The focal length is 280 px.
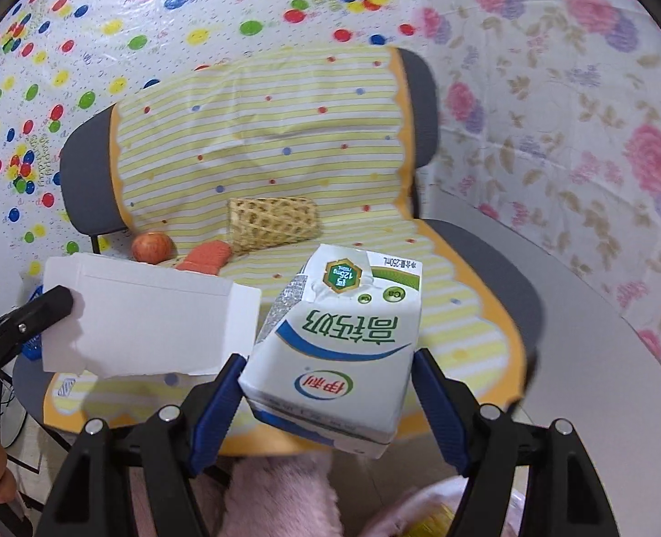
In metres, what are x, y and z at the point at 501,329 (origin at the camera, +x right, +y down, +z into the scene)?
(0.174, 0.059, 0.243)

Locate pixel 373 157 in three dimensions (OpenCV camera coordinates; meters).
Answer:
(0.077, -0.202, 0.476)

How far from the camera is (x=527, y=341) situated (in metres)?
0.234

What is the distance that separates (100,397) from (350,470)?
543 mm

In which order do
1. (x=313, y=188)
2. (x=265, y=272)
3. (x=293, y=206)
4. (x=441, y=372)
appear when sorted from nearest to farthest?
(x=441, y=372) < (x=265, y=272) < (x=293, y=206) < (x=313, y=188)

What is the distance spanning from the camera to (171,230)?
1.616 ft

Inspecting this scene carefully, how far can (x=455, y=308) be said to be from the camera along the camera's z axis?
0.281 metres

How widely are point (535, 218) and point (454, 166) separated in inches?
11.51

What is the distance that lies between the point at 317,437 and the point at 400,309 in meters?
0.069

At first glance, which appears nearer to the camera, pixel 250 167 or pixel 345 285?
pixel 345 285

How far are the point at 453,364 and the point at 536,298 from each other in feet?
0.522

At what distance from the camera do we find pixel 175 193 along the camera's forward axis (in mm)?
445

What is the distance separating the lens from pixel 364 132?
1.488ft

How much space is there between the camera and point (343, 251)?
16.5 cm

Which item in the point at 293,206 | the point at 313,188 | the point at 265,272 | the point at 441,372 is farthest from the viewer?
the point at 313,188

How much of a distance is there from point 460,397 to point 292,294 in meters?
0.091

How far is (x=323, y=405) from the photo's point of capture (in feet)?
0.294

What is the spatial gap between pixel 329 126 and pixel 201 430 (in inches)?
18.87

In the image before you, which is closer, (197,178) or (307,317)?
(307,317)

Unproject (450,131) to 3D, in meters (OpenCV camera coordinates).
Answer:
(0.324, -0.375, 0.650)

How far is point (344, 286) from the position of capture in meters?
0.143

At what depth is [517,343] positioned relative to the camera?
230 millimetres
